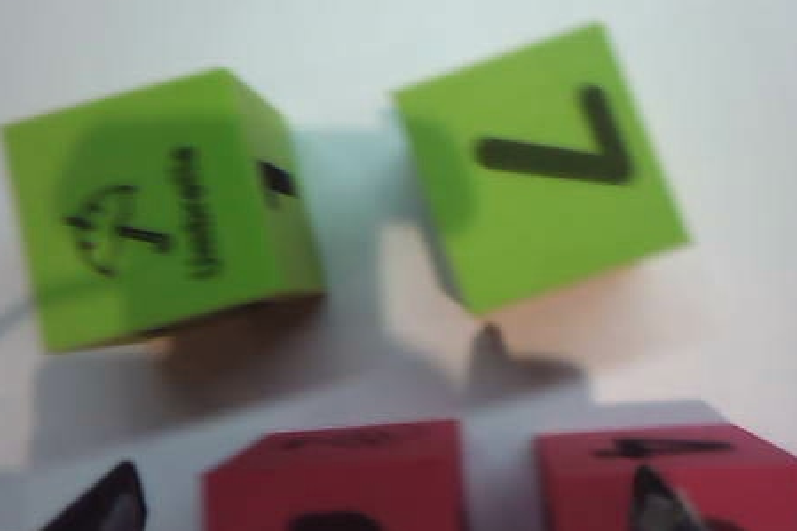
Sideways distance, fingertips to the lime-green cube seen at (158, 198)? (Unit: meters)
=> left 0.056
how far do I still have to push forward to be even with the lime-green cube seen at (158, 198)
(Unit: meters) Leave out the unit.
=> 0.082
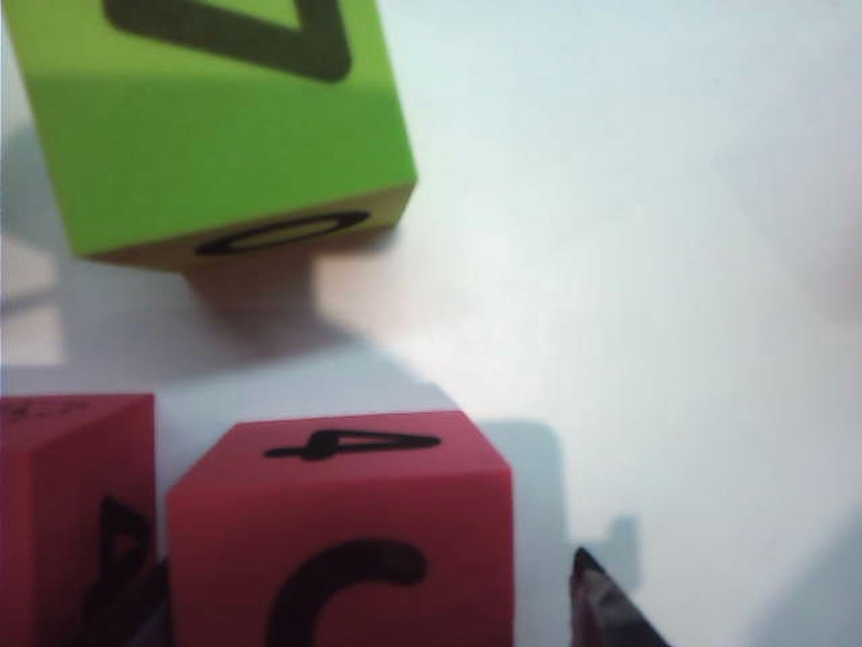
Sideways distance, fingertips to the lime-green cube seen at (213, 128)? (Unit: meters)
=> left 0.023
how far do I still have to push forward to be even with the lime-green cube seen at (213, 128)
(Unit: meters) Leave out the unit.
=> 0.023
